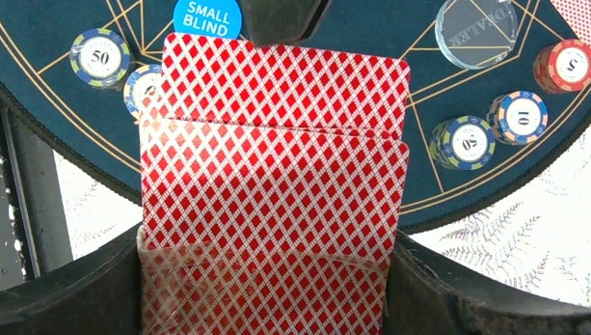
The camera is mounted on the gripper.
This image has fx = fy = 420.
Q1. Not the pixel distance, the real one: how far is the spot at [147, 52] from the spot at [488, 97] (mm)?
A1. My estimate is 268mm.

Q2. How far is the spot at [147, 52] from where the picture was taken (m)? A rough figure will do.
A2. Estimated at 0.30m.

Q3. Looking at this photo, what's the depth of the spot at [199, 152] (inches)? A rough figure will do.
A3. 4in.

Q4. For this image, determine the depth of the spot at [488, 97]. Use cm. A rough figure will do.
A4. 34cm, roughly.

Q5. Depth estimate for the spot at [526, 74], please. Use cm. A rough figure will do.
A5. That's 35cm.

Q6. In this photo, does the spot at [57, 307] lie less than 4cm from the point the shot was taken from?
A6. no

